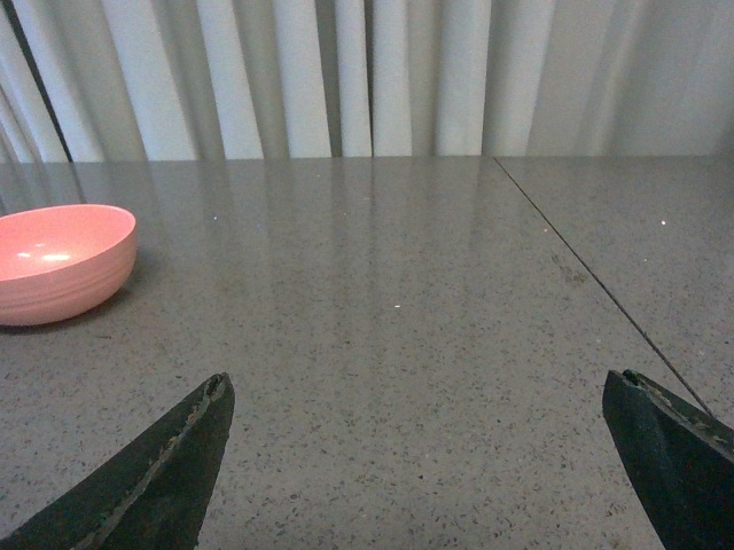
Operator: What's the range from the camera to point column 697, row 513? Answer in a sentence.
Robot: In this image, the depth of point column 697, row 513 is roughly 7.6 cm.
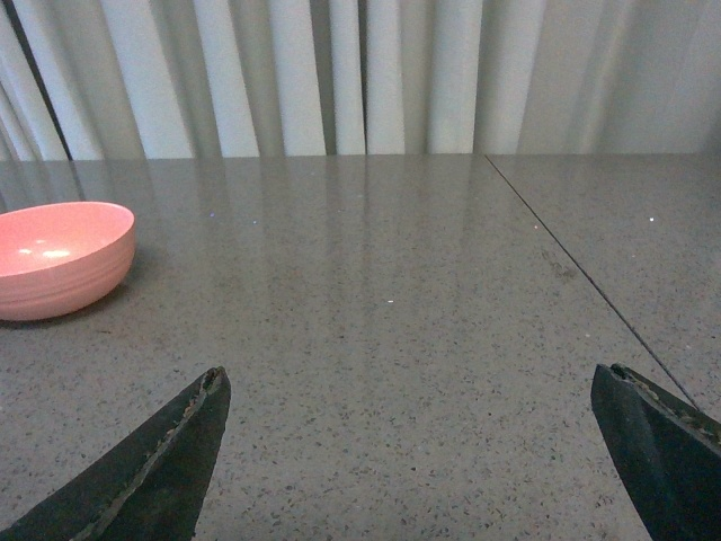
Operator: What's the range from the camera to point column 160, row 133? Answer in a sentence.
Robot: In this image, the depth of point column 160, row 133 is roughly 70.5 cm.
